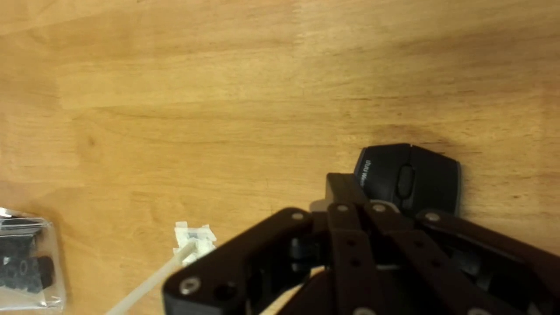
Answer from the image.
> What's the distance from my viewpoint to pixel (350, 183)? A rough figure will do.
0.15 meters
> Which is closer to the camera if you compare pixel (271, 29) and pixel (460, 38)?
Pixel (460, 38)
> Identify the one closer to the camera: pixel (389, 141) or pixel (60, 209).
Pixel (389, 141)
